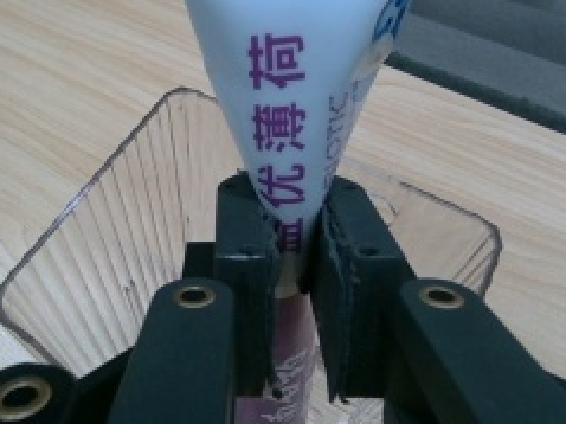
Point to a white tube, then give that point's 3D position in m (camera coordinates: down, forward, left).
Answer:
[297, 29], at (-0.023, 0.065, -0.002)

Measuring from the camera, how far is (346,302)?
78 mm

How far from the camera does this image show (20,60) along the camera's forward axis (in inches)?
13.23

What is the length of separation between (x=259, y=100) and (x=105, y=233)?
10.3 centimetres

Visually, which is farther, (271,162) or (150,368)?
(271,162)

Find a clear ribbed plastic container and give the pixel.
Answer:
[95,207]

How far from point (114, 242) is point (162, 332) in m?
0.11

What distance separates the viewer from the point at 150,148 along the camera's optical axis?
0.16m

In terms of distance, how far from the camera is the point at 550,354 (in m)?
0.26

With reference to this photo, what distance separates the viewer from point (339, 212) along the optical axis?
8.9 centimetres

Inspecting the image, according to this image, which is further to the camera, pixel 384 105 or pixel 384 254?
pixel 384 105

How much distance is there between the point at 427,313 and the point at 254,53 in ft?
0.13

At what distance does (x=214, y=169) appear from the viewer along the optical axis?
18.5cm

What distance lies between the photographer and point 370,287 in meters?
0.08

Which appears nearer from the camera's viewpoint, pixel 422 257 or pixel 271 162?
pixel 271 162

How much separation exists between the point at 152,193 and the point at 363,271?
111 mm

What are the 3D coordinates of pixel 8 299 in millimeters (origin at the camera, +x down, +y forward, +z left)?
(23, 131, 72)

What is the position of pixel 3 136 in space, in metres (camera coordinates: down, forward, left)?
(-0.046, 0.296, 0.169)

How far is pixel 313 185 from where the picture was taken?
0.278 feet
